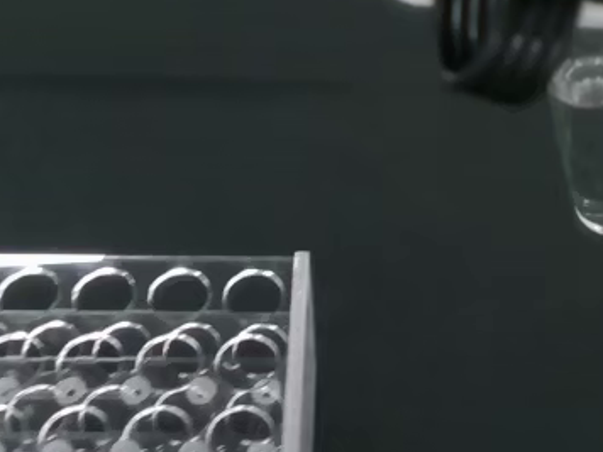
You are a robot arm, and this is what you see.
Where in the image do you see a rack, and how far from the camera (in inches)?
(80, 408), 15.4 inches

